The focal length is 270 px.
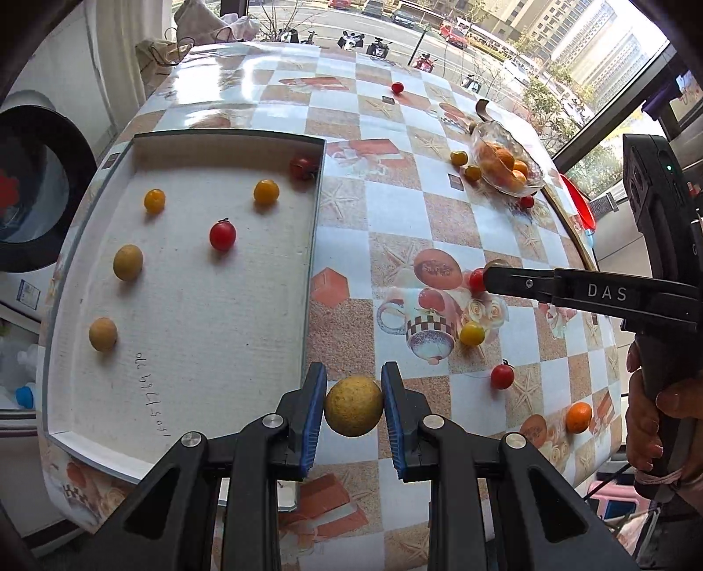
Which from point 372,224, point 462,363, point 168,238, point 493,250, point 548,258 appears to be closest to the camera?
point 168,238

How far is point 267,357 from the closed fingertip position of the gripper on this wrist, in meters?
0.079

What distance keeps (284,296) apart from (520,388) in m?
0.243

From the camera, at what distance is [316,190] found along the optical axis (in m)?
0.210

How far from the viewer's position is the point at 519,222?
1.024 feet

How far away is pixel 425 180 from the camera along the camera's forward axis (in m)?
0.284

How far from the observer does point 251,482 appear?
50mm

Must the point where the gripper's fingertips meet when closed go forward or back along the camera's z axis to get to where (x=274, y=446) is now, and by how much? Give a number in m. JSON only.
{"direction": "back", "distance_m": 0.062}

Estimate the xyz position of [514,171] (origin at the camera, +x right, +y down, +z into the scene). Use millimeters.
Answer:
(227, -182, 303)

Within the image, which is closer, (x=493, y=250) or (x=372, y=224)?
(x=372, y=224)

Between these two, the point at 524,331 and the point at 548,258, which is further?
the point at 548,258

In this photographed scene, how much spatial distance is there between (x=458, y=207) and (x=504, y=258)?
0.079 meters

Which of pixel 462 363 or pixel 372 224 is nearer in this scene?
pixel 462 363

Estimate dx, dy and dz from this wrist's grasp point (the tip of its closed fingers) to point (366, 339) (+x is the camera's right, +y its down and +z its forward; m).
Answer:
(0.010, -0.004, 0.077)

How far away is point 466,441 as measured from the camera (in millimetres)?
64

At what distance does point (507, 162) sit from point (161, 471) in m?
0.395

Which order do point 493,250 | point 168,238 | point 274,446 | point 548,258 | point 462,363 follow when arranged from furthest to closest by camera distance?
point 548,258 > point 493,250 > point 462,363 > point 168,238 > point 274,446

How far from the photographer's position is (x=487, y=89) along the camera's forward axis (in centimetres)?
258.5

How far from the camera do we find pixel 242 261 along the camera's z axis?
197 millimetres

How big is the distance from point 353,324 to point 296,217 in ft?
0.341

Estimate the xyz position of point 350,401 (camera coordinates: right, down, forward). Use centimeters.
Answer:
(-0.1, 4.1, 10.5)

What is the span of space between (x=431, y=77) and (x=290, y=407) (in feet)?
1.984

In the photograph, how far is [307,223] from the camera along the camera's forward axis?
0.223m

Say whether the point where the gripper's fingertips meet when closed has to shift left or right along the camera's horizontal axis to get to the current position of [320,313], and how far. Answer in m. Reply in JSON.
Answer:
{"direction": "left", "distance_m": 0.025}

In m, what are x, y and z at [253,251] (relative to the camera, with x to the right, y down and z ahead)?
(-0.080, -0.039, 0.202)

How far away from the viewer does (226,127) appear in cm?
24.1

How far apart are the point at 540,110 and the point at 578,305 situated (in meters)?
4.354
